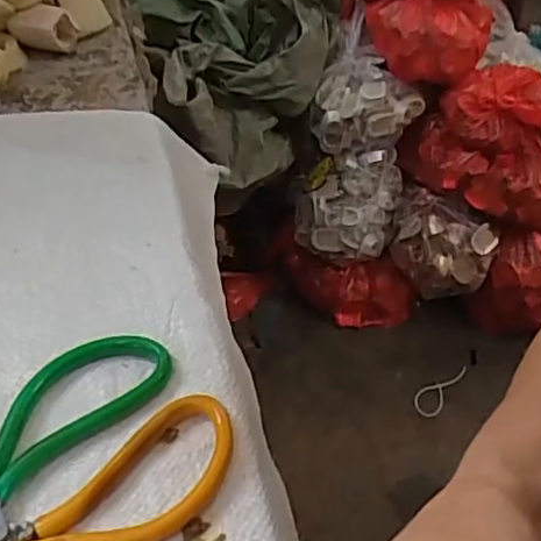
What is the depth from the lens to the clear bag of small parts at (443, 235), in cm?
123.9
